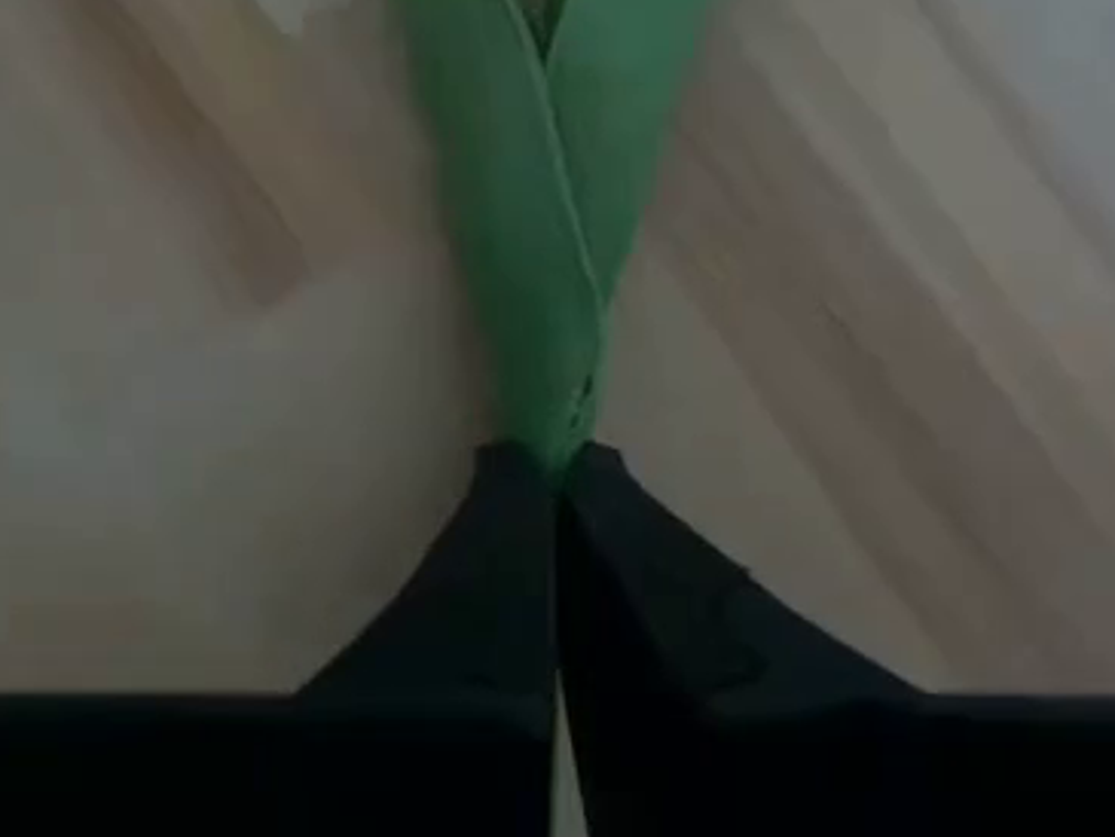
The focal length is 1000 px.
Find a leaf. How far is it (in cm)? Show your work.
Position in the image: (471, 44)
Opposite edges: (428, 120), (546, 86)
Size in the image = √((546 − 428)² + (120 − 86)²) = 123 px
Actual size ≈ 1.4 cm
Distance from the camera = focal length × actual size / size in the image = 1000 × 1.4 / 123 = 11.4 cm
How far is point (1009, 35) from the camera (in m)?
0.12
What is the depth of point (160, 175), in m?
0.11
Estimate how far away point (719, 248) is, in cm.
11.7
